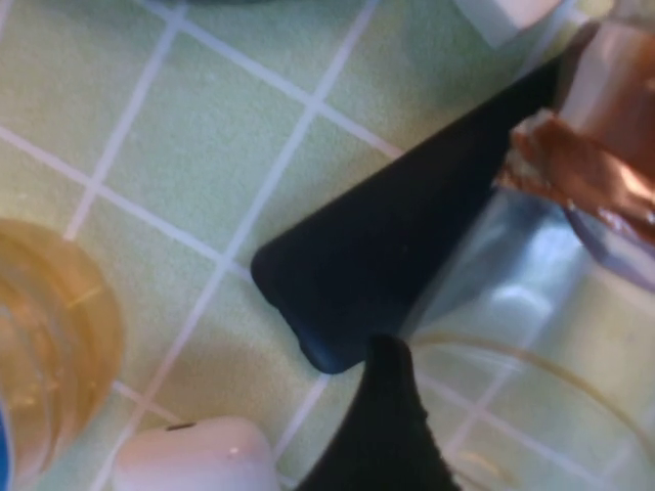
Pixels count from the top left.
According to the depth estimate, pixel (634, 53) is 105 millimetres from the camera.
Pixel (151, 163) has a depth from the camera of 164 millimetres.
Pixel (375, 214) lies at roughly 151 millimetres from the camera.
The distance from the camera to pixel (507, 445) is 172 millimetres.
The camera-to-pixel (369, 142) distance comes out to 156 millimetres.
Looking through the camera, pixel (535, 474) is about 174 millimetres away.
